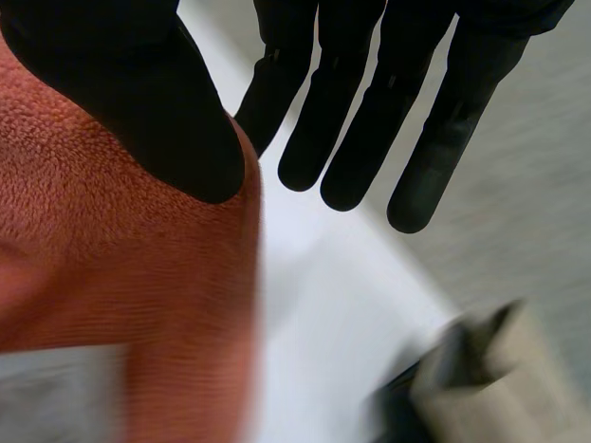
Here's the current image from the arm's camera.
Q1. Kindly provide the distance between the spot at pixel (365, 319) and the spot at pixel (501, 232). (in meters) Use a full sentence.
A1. A string stretched from the spot at pixel (365, 319) to the spot at pixel (501, 232) would measure 0.288 m.

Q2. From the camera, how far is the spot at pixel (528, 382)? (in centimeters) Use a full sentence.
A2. Relative to the camera, the spot at pixel (528, 382) sits at a depth of 24.1 cm.

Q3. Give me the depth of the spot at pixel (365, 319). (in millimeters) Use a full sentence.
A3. The spot at pixel (365, 319) appears at a camera distance of 415 mm.

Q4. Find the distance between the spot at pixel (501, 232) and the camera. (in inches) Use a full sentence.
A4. From where the picture was taken, the spot at pixel (501, 232) is about 22.0 in away.

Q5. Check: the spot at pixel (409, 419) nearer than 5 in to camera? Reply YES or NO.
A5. NO

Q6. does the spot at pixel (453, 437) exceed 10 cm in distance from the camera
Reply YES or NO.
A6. YES

